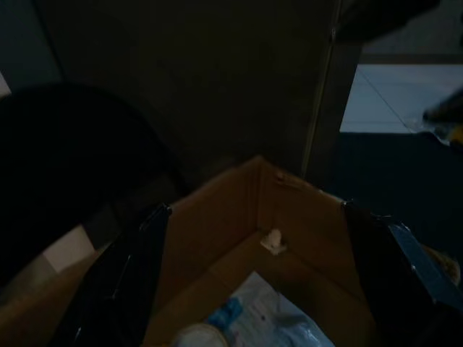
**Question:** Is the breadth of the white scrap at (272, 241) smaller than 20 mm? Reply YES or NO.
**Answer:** NO.

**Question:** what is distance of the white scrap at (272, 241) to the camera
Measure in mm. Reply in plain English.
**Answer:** The distance between the lens and the white scrap at (272, 241) is 529 mm.

